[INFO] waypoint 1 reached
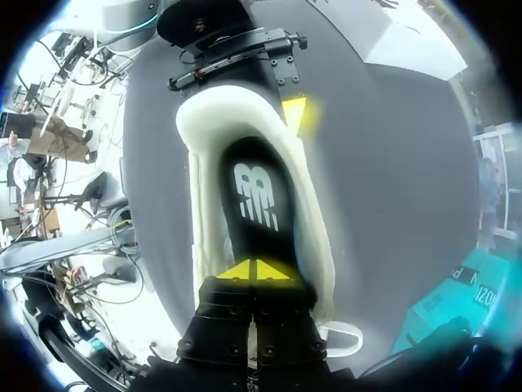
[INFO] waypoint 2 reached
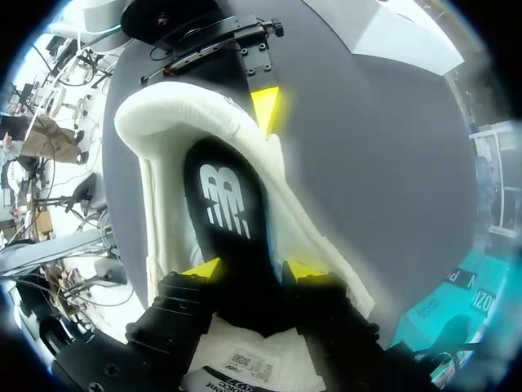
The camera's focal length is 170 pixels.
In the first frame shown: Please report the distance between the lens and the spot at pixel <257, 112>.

I'd estimate 2.8 in.

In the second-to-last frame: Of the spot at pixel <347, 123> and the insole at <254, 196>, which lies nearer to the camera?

The insole at <254, 196> is nearer.

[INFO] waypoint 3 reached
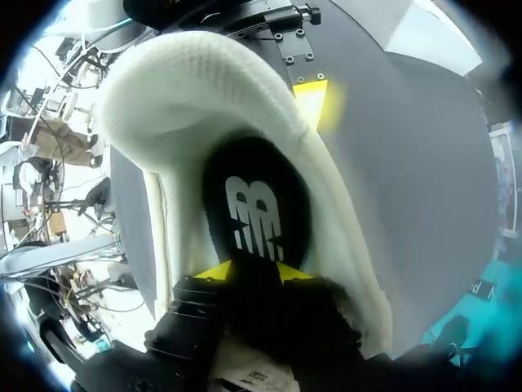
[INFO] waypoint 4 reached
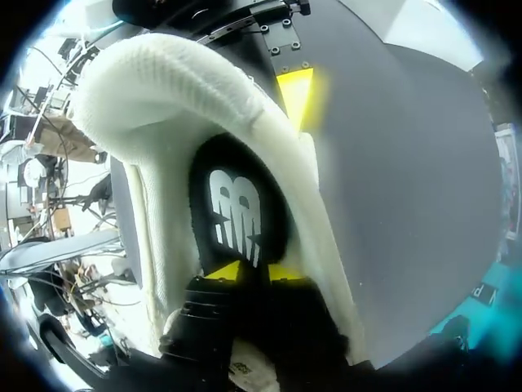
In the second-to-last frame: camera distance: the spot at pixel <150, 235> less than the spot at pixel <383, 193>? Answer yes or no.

no

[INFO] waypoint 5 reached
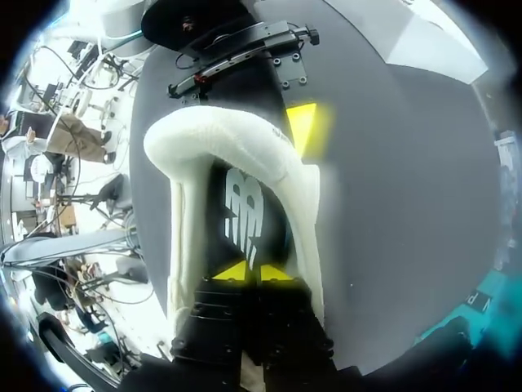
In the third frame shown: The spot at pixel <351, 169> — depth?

I'd estimate 4.2 in.

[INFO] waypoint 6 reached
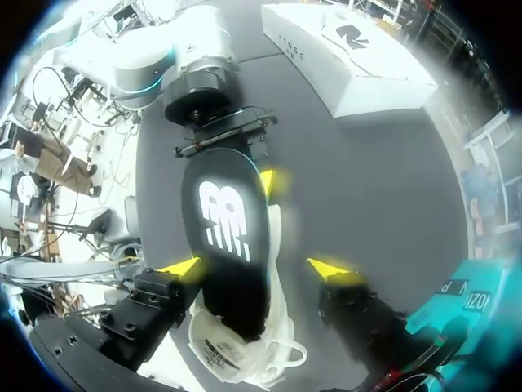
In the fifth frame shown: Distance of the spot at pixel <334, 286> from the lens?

The spot at pixel <334, 286> sits about 5.5 in away.

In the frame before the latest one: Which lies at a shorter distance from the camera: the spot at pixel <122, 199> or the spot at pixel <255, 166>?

The spot at pixel <255, 166> sits closer.

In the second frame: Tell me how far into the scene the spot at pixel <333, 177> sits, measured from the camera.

Its depth is about 5.9 in.

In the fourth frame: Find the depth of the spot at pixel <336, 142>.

Roughly 4.5 in from the viewpoint.

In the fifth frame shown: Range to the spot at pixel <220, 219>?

Close to 4.8 in.

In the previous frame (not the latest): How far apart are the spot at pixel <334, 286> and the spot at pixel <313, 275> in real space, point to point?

Best guess: 3.6 in.

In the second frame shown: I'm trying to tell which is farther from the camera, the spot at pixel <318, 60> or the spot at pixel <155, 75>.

That's the spot at pixel <318, 60>.

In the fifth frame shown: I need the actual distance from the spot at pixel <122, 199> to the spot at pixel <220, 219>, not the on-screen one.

Roughly 40.3 in.

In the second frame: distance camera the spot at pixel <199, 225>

4.8 in from the camera.

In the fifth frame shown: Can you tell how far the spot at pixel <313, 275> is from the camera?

Roughly 3.1 in from the viewpoint.

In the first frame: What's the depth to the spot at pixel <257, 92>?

The depth is 6.7 in.

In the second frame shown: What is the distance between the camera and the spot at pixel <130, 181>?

Close to 6.7 in.

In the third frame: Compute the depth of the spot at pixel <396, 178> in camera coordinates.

The depth is 3.9 in.

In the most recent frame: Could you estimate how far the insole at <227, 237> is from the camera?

I'd say 4.7 in.

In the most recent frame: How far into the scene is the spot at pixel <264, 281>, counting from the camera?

It's 4.8 in away.

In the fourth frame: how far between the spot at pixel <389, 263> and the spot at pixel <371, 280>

approx 0.9 in

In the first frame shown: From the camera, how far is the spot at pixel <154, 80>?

Depth: 7.4 in.

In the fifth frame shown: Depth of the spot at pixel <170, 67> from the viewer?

Around 7.3 in.

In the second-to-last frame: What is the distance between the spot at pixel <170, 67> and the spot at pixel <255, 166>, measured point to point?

I get 10.2 in.

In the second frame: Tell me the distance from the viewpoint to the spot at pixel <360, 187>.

Depth: 5.9 in.

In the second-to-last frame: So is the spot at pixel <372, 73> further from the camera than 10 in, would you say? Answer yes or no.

no

